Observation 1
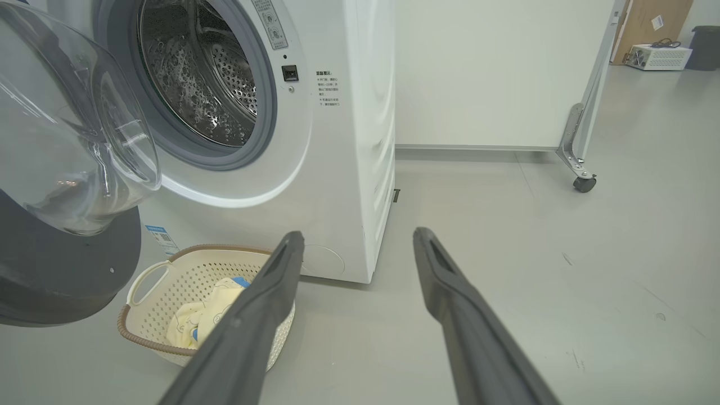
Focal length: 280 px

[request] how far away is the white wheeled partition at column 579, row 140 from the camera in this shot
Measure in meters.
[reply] Its depth is about 0.980 metres.
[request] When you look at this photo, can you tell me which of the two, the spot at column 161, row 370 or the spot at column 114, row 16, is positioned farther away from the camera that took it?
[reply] Probably the spot at column 161, row 370.
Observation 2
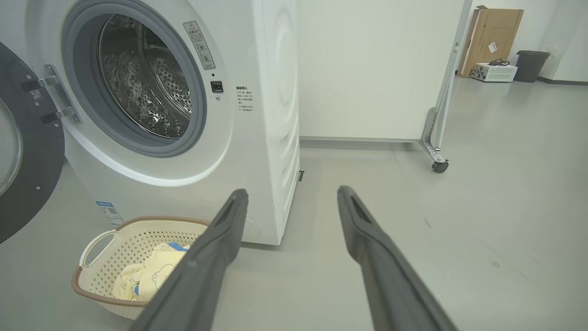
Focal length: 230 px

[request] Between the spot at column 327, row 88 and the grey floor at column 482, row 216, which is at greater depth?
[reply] The spot at column 327, row 88 is deeper.
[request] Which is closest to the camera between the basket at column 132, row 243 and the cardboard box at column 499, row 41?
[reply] Going with the basket.
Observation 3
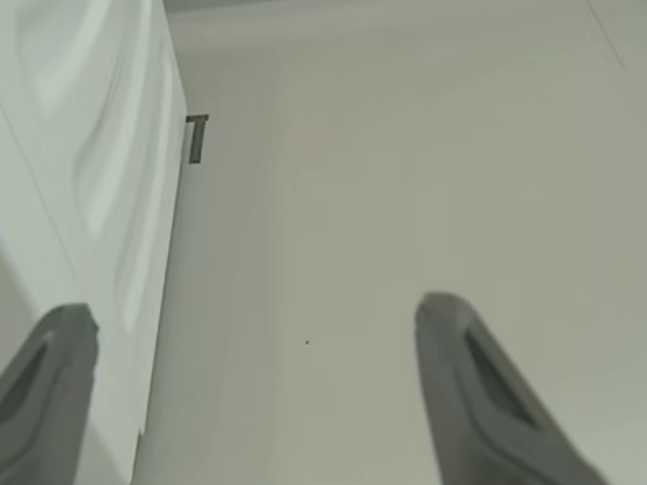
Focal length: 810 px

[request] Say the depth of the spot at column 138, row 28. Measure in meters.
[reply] Roughly 0.635 metres.
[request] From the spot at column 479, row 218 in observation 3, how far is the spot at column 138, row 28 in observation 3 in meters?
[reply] Straight line: 0.325 metres.
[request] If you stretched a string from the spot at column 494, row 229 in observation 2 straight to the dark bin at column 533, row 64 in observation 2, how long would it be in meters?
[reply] approx 2.864 metres
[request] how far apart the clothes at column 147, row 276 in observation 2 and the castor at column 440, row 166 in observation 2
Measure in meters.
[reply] I'd say 1.088 metres.
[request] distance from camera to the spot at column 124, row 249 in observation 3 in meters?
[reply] Its depth is about 0.538 metres.
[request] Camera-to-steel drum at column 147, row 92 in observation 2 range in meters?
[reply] Somewhere near 0.672 metres.
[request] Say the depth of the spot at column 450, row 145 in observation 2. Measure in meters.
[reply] Approximately 1.182 metres.
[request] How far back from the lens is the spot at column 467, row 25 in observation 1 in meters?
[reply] Estimated at 0.842 metres.
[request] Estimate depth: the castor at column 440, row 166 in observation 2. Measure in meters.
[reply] Maybe 0.969 metres.
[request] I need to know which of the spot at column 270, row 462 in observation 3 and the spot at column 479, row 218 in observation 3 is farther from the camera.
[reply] I think the spot at column 479, row 218 in observation 3.
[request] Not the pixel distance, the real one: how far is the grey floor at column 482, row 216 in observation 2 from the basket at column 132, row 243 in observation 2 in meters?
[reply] Approximately 1.082 metres.
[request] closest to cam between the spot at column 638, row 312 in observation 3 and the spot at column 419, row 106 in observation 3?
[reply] Closer: the spot at column 638, row 312 in observation 3
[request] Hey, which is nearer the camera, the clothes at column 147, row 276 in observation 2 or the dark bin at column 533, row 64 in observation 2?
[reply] It's the clothes.
